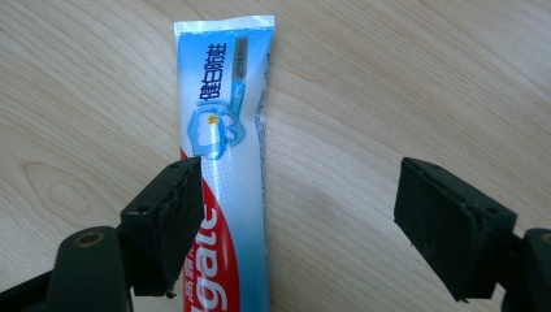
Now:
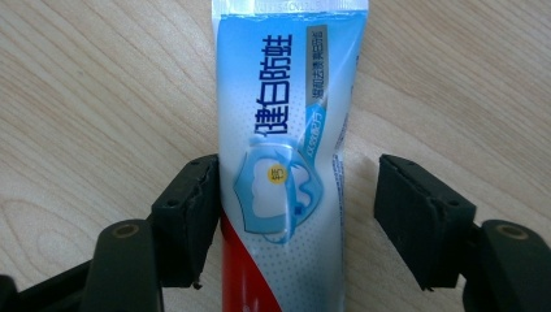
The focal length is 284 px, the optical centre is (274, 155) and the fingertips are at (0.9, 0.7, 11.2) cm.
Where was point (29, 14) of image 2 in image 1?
[46, 36]
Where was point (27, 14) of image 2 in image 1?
[45, 36]
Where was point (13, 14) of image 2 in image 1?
[35, 36]
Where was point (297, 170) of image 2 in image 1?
[225, 118]
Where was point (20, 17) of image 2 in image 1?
[39, 38]
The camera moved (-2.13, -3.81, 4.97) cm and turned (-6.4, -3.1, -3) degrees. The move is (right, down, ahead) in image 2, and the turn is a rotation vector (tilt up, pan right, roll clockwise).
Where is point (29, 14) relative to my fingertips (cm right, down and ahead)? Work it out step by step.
In image 1: (46, 36)
Lens distortion: small
Corrected for the turn = (46, 36) rotated by (6.4, 3.1, 3) degrees = (66, -9)
Shift in x = 66 − 29 = 37 px
Pixels from centre = 66 − 274 = -208 px
Depth = (focal length × move right − pixels from centre × move ahead) / shift = (284 × (-2.13) − (-208) × 4.97) / 37 = (-604.92 − (-1033.76)) / 37 = 428.84 / 37 = 11.6 cm
Right of the camera = (x − centre x) × depth / focal length = (29 − 274) × 11.6 / 284 = -10.0 cm
Down from the camera = (y − centre y) × depth / focal length = (14 − 155) × 11.6 / 284 = -5.8 cm
From the fingertips = (right, down, depth) − fingertips = (-10.0, -5.8, 11.6) − (0.9, 0.7, 11.2) = (-10.9, -6.5, 0.4) cm
Is that point where the fingertips would close? no
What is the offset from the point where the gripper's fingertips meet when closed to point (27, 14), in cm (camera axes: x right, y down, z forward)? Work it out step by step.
In image 1: (45, 36)
Lens distortion: small
Corrected for the turn = (45, 36) rotated by (6.4, 3.1, 3) degrees = (65, -9)
Shift in x = 65 − 27 = 38 px
Pixels from centre = 65 − 274 = -209 px
Depth = (focal length × move right − pixels from centre × move ahead) / shift = (284 × (-2.13) − (-209) × 4.97) / 38 = (-604.92 − (-1038.73)) / 38 = 433.81 / 38 = 11.4 cm
Right of the camera = (x − centre x) × depth / focal length = (27 − 274) × 11.4 / 284 = -9.9 cm
Down from the camera = (y − centre y) × depth / focal length = (14 − 155) × 11.4 / 284 = -5.7 cm
From the fingertips = (right, down, depth) − fingertips = (-9.9, -5.7, 11.4) − (0.9, 0.7, 11.2) = (-10.8, -6.4, 0.2) cm
Is that point where the fingertips would close? no
